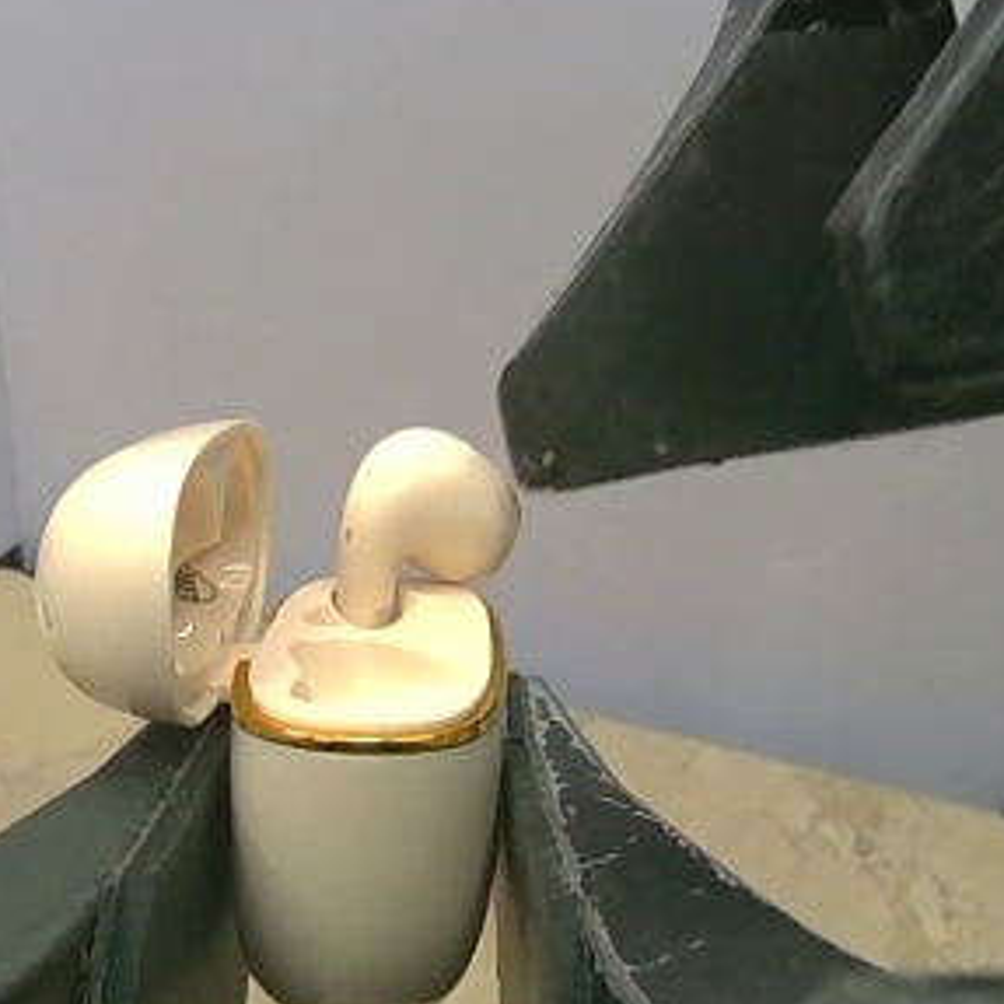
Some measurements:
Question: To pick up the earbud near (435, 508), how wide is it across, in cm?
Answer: around 1.8 centimeters

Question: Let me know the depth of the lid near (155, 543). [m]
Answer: around 0.103 meters

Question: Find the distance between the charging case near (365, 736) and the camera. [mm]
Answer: around 102 millimeters

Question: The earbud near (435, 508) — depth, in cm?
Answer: around 13.7 centimeters

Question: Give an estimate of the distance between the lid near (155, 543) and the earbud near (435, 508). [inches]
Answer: around 1.6 inches

